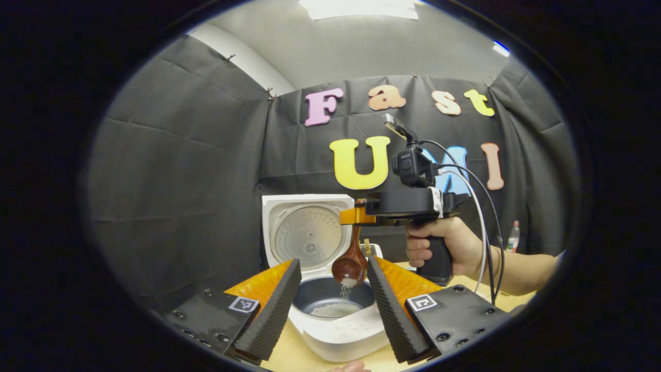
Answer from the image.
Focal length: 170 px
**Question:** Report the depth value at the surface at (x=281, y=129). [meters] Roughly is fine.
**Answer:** Approx. 1.08 meters.

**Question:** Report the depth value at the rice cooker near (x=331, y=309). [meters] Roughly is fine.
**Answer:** Approx. 0.38 meters.

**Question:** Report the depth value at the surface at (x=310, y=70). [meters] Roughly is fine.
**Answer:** Approx. 1.90 meters.

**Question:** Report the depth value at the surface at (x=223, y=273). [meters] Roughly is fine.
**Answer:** Approx. 0.64 meters.

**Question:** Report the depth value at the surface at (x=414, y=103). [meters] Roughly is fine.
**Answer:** Approx. 0.84 meters.

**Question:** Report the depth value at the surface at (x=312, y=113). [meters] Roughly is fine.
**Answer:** Approx. 1.05 meters.

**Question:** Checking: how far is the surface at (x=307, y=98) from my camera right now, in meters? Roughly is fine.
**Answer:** Approx. 1.08 meters.

